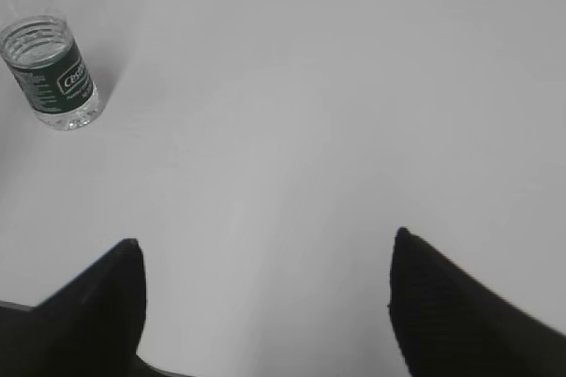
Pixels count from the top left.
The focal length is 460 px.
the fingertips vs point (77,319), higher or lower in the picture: higher
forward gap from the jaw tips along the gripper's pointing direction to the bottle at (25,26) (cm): 26.8
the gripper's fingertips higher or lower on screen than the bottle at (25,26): lower
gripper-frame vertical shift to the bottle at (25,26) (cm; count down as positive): -2.7
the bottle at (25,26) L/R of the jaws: left
